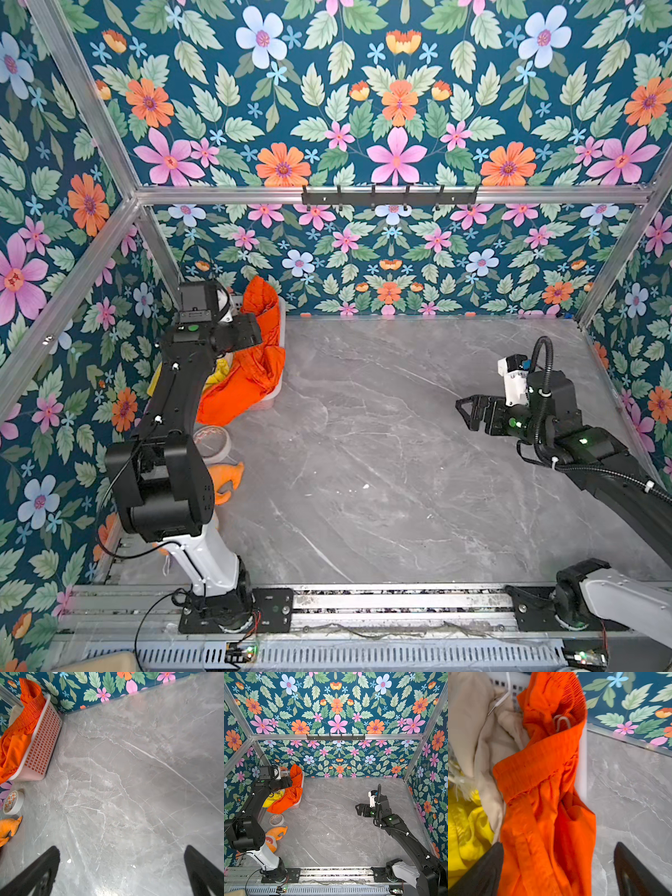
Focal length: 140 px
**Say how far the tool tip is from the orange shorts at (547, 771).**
11.6 cm, roughly.

